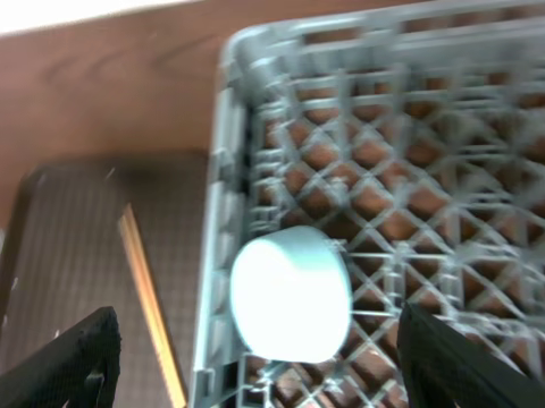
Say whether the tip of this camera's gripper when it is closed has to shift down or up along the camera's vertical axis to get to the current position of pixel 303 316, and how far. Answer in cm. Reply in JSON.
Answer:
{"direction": "down", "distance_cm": 5.1}

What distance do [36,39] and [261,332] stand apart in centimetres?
61.3

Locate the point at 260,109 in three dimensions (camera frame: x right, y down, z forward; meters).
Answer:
(-0.014, -0.112, 0.435)

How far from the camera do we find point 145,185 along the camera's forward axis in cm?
46.5

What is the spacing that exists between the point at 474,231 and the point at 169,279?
1.061 feet

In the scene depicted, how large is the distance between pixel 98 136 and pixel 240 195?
0.868ft

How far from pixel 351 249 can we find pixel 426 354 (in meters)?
0.289

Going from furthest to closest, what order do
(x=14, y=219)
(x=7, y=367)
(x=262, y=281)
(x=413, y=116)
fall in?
(x=14, y=219) → (x=7, y=367) → (x=413, y=116) → (x=262, y=281)

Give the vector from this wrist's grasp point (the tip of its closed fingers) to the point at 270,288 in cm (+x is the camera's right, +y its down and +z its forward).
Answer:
(0.1, 3.3, 20.0)

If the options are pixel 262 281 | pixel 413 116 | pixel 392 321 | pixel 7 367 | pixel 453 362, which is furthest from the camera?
pixel 7 367

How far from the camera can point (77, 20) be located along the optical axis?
58.0 cm

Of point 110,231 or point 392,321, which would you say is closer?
point 392,321

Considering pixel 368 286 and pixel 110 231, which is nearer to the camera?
pixel 368 286

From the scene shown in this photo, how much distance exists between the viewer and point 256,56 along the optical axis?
393 millimetres

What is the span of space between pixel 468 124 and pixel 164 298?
37.5cm

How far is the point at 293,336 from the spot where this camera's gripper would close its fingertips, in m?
0.205

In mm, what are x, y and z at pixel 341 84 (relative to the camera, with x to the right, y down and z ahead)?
(77, -135, 417)

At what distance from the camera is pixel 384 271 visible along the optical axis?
359mm

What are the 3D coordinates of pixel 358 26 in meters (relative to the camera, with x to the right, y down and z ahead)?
(0.083, -0.172, 0.357)

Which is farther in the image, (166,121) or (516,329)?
(166,121)

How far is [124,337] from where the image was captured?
1.376 ft

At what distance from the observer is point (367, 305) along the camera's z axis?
1.175ft

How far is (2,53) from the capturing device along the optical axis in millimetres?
606

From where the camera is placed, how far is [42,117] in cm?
54.4

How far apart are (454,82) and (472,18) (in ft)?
0.217

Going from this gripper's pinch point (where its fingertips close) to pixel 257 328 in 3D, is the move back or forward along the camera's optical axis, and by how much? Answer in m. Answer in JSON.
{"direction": "forward", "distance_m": 0.211}

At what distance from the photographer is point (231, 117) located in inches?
14.11
